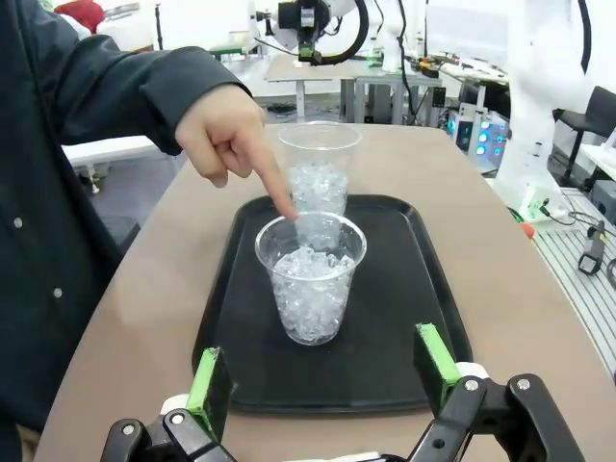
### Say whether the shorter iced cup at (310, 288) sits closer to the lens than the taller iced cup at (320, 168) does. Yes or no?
Yes

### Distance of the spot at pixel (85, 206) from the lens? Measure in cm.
Approximately 39.0 centimetres

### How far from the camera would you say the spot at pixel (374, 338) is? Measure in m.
Approximately 0.336 metres

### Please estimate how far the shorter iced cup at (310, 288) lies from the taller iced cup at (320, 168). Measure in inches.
Approximately 5.7 inches

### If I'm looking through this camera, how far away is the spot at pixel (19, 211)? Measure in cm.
Approximately 28.3 centimetres

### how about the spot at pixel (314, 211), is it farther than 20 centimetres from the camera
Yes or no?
Yes

